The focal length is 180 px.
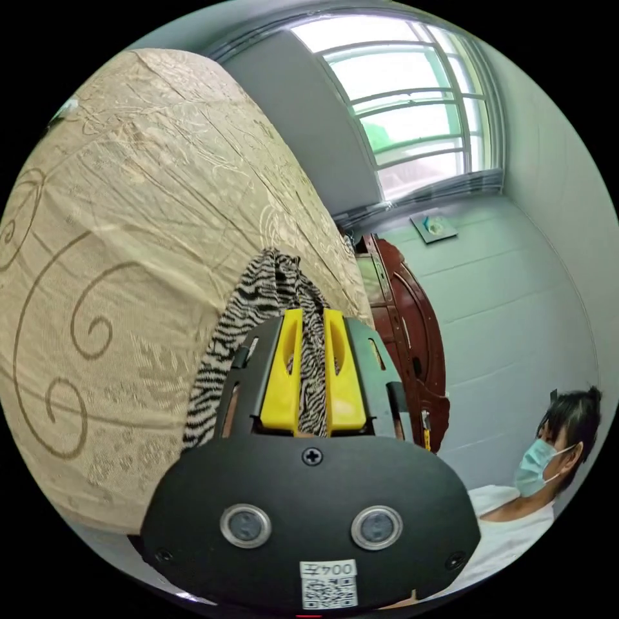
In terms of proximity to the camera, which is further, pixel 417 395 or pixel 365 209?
pixel 365 209

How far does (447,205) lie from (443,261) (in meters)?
1.23

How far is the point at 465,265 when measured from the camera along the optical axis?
1764mm

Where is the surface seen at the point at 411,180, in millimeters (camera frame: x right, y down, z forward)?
(1559, -2119, 2134)

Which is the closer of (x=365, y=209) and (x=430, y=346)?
(x=430, y=346)

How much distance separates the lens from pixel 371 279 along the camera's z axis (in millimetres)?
1910

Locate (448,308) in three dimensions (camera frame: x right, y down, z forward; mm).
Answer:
(1537, -88, 1722)

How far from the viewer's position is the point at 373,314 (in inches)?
67.27

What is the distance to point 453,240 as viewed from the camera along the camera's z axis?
194.2 centimetres

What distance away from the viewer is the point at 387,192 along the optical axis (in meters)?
2.38

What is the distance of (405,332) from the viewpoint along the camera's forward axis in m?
1.58

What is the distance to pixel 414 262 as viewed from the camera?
84.07 inches

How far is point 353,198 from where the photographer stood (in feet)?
7.77

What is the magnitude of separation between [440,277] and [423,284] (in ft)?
0.80

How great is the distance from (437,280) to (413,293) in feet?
1.48

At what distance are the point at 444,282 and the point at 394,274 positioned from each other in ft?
2.14

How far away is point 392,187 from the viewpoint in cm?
229.1

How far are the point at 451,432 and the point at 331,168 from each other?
3397 mm

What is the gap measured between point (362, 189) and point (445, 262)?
61.47 inches

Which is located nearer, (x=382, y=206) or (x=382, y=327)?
(x=382, y=327)

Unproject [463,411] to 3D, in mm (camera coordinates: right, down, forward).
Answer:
(1506, 946, 1280)
